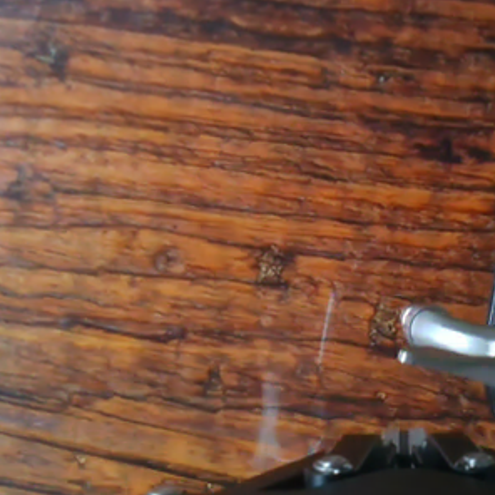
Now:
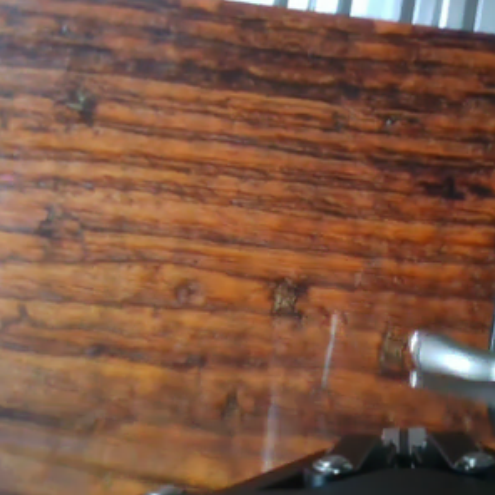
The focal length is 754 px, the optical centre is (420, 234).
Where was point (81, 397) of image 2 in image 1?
[54, 369]
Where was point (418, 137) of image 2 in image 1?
[413, 96]
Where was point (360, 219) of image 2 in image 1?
[350, 183]
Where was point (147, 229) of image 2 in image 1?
[124, 192]
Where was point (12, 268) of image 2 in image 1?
out of view
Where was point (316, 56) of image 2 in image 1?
[304, 6]
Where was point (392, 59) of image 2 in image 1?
[386, 10]
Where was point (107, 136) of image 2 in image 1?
[81, 91]
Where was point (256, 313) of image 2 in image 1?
[240, 282]
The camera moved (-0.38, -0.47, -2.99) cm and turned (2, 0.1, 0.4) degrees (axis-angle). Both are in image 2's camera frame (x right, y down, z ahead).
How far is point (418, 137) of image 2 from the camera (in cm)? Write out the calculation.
Same point in image 1: (413, 96)
Lens distortion: small
Without the rotation = (413, 96) rotated by (-2, -0.1, -0.4) degrees = (411, 123)
Disparity in y = 123 - 137 = -14 px
Pixels from centre = 123 - 234 = -111 px
Depth = (focal length * move down - pixels from centre * move ahead) / disparity = (754 * (-0.47) - (-111) * (-2.99)) / (-14) = (-354.38 - 331.89) / (-14) = -686.27 / (-14) = 49.0 cm
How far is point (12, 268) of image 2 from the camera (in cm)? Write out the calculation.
Same point in image 1: out of view, so can't triangulate
Depth: about 47.5 cm
